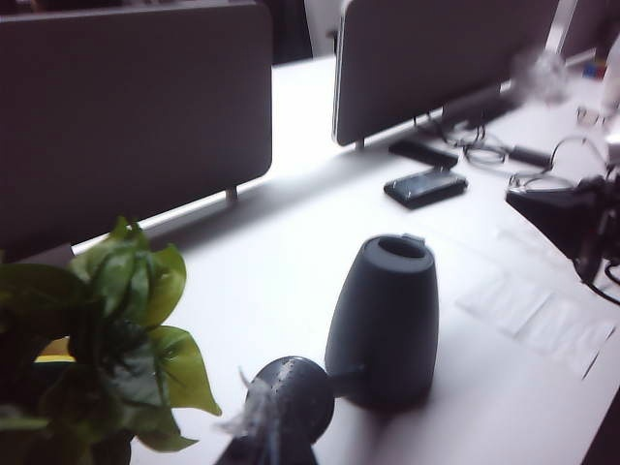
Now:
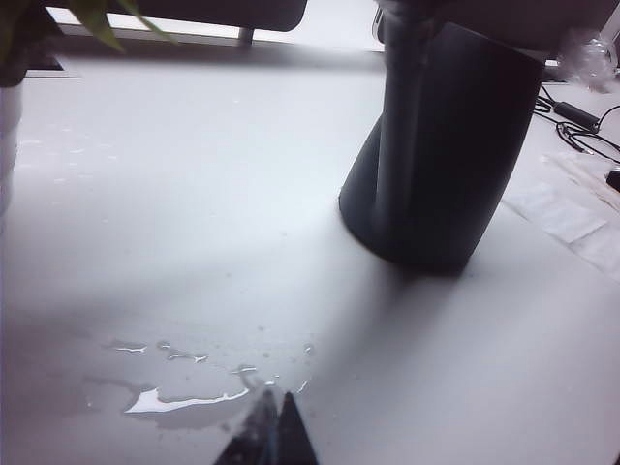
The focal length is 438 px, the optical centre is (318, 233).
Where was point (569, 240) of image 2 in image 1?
[515, 330]
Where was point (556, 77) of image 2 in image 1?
[513, 101]
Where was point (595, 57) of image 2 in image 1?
[544, 76]
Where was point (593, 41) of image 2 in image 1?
[539, 62]
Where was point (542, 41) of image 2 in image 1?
[489, 79]
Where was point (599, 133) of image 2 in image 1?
[552, 169]
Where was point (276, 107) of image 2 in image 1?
[267, 269]
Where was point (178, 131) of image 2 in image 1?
[201, 331]
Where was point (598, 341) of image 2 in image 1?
[535, 433]
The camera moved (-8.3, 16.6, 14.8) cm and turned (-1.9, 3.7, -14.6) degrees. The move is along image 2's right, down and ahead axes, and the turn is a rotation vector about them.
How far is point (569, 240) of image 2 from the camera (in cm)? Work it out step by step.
Same point in image 1: (515, 330)
Lens distortion: small
Corrected for the turn = (515, 330) rotated by (1.9, -3.7, 14.6) degrees = (453, 354)
Disparity in x = 453 − 569 = -116 px
Pixels from centre = 453 − 318 = 135 px
Depth = (focal length × move right − pixels from centre × move ahead) / disparity = (438 × (-8.3) − 135 × 14.8) / (-116) = (-3635.4 − 1998) / (-116) = -5633.4 / (-116) = 48.6 cm
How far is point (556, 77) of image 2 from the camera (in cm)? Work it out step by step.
Same point in image 1: (513, 101)
Lens distortion: small
Corrected for the turn = (513, 101) rotated by (1.9, -3.7, 14.6) degrees = (510, 138)
Disparity in y = 138 − 77 = 61 px
Pixels from centre = 138 − 233 = -95 px
Depth = (focal length × move down − pixels from centre × move ahead) / disparity = (438 × 16.6 − (-95) × 14.8) / 61 = (7270.8 − (-1406)) / 61 = 8676.8 / 61 = 142.2 cm
